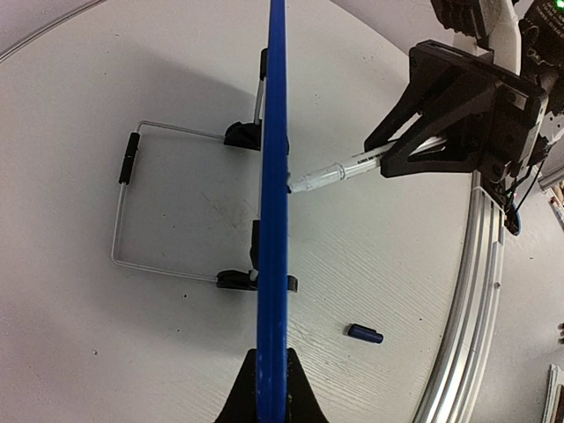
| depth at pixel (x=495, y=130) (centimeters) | 14.9 |
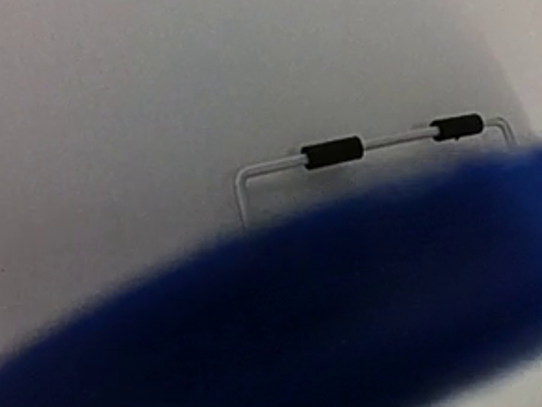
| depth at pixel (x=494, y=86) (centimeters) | 34.1 |
